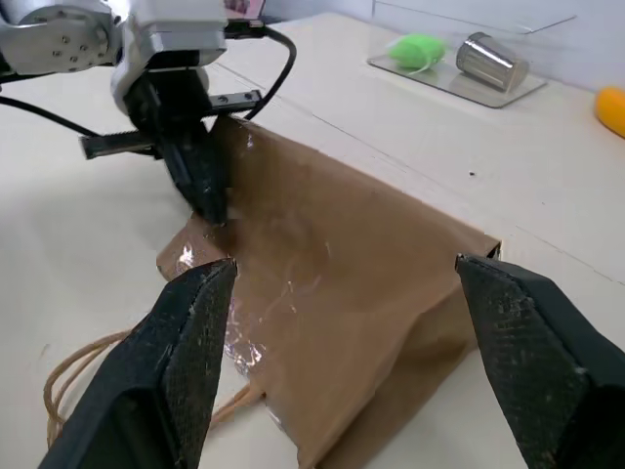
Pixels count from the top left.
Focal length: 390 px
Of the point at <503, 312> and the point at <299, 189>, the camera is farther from the point at <299, 189>.
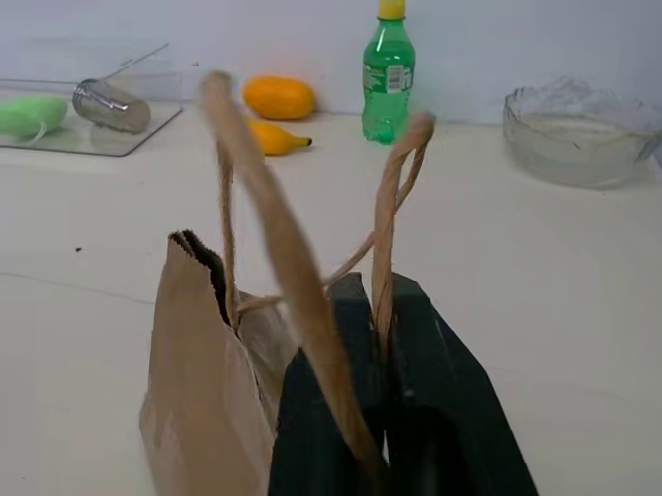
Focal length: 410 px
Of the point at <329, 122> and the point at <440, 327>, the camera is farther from the point at <329, 122>.
